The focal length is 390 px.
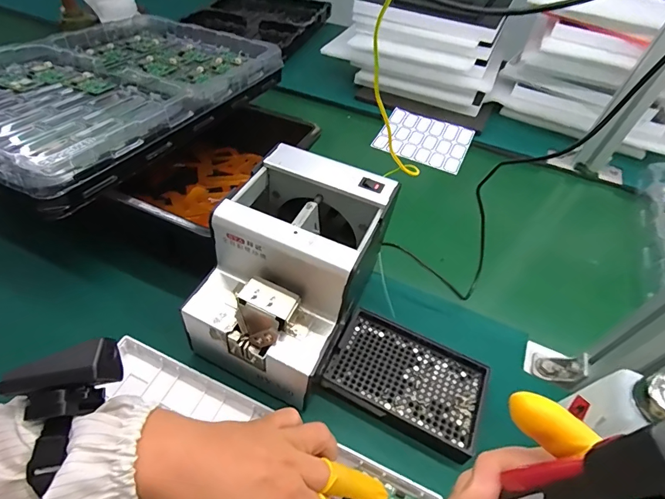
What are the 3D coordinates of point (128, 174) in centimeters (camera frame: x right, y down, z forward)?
(-24.0, -8.8, 42.9)

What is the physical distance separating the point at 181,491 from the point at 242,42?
73.4cm

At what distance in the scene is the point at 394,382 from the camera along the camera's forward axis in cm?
37.4

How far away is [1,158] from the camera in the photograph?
33.8 centimetres

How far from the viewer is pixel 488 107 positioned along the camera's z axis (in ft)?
2.724

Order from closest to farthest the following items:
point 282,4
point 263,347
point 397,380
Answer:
point 263,347 < point 397,380 < point 282,4

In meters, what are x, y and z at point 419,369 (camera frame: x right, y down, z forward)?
(0.082, 0.117, 0.386)

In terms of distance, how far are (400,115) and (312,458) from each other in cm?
66.9

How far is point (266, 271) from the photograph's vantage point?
0.328 metres

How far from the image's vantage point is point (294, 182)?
14.43 inches

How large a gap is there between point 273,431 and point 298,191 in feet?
0.691

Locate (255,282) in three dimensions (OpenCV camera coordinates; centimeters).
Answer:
(-6.4, 2.8, 31.4)

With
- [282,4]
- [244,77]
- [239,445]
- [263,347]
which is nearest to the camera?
[239,445]

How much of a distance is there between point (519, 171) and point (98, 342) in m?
0.783

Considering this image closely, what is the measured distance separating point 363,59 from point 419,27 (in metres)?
0.140

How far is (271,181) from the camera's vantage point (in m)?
0.377

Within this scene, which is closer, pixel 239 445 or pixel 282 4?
pixel 239 445

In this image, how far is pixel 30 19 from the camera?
4.857 ft

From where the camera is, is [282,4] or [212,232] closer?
[212,232]

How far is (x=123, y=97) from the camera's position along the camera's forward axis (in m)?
0.533

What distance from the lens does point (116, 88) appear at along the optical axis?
552 millimetres

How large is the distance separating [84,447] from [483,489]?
0.698 feet

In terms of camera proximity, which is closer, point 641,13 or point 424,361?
point 424,361
